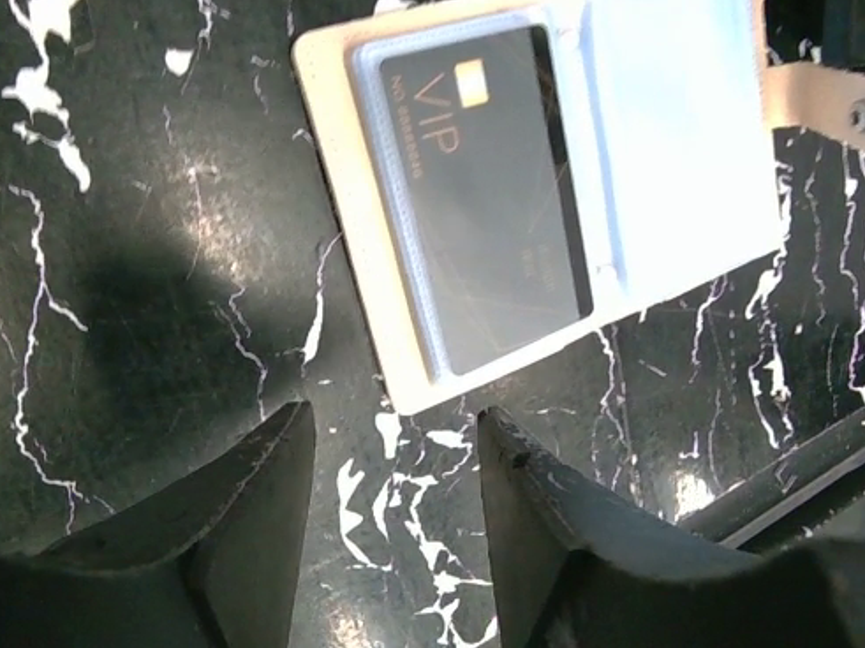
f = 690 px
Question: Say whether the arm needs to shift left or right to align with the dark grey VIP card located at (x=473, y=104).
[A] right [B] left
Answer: A

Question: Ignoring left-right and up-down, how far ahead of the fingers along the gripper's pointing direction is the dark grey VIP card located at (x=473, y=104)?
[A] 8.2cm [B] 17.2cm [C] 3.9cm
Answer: A

